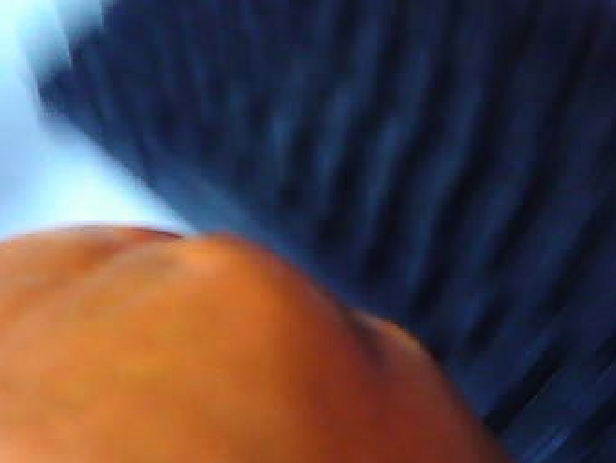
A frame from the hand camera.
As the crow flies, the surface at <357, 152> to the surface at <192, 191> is 5.6cm.
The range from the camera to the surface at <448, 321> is 25.0cm.
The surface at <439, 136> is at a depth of 26.8cm.
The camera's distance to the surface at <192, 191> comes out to 28.0cm.
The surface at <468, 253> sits 25.5cm from the camera.
